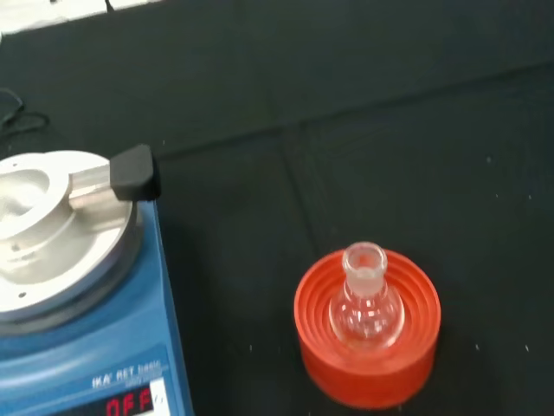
how wide is the flask seen at (x=367, y=302), more than 2 cm? Write 1 for yes and 0 for no.

1

Estimate the camera's range to the stand seen at (x=370, y=368).

32.1 cm, roughly.

